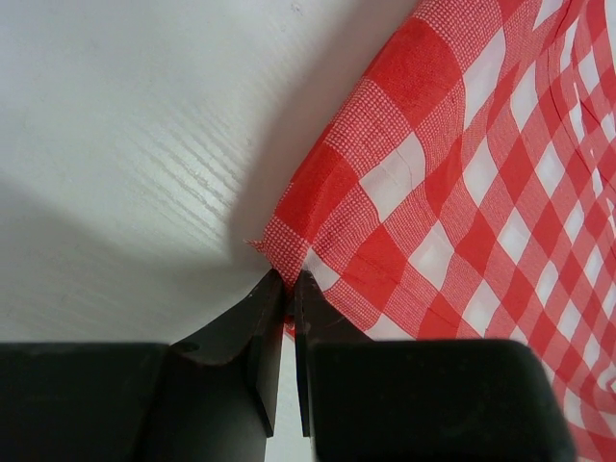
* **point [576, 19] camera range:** 9 inches
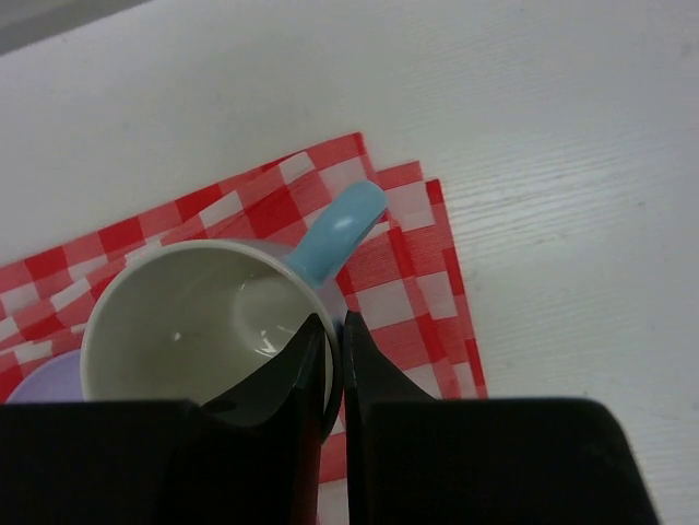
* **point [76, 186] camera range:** 12 inches
